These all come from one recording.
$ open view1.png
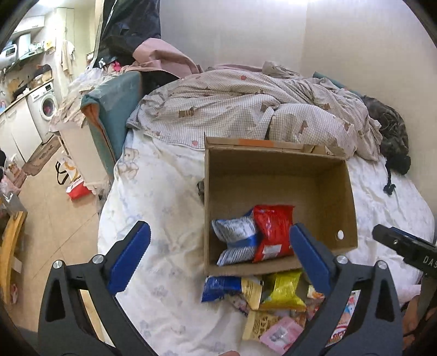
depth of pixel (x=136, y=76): 60.6 cm.
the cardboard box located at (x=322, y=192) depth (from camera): 35.1 cm.
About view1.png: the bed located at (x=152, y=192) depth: 38.7 cm.
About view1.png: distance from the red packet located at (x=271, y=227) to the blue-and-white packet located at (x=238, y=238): 5.9 cm.
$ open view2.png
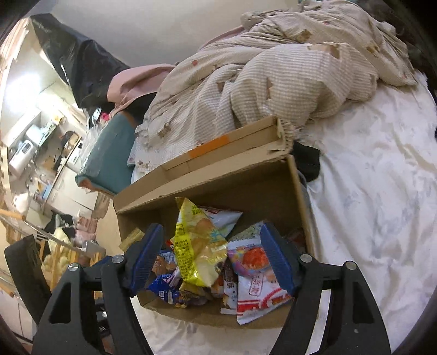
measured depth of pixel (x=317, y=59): 20.2 cm.
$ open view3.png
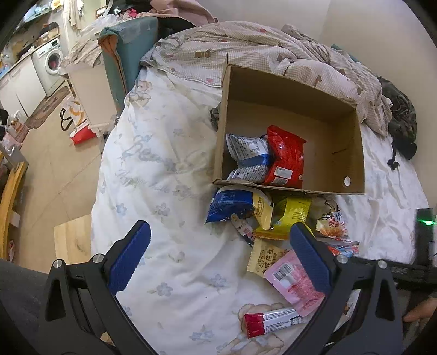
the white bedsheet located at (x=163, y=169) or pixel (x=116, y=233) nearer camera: Pixel (x=116, y=233).
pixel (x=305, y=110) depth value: 31.7 cm.
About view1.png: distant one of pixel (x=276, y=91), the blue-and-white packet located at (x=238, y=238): Pixel (x=276, y=91).
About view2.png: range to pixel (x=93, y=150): 54.2 cm.
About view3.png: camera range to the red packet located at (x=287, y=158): 25.8 cm.
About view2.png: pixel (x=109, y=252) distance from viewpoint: 141.0 cm.
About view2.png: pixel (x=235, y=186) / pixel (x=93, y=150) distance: 59.8 cm.
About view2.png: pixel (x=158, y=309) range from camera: 21.6 cm.
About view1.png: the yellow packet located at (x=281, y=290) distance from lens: 19.2 cm.
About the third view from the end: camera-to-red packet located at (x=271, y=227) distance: 25.9 cm.
